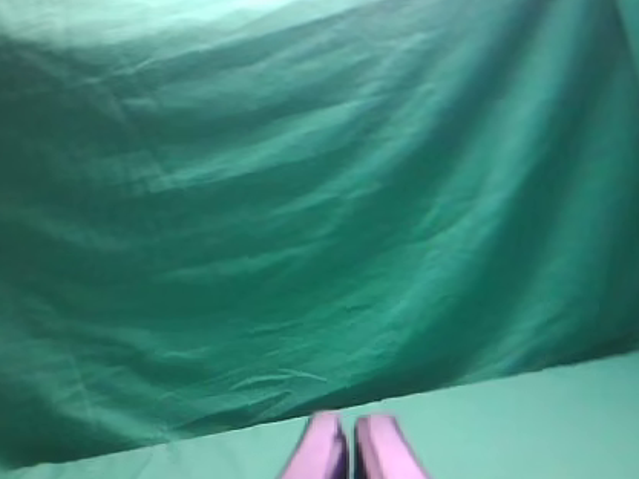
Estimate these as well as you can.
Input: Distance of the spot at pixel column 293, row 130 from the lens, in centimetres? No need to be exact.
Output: Its depth is about 70 centimetres.
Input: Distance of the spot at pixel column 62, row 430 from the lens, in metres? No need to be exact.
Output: It's about 0.82 metres away.
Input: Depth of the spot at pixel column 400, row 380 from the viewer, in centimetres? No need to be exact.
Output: I'd estimate 75 centimetres.
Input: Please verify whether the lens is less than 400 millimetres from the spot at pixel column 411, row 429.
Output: No
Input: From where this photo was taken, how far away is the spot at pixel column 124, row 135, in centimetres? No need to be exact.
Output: Around 73 centimetres.
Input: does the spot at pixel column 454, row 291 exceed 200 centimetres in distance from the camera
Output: No
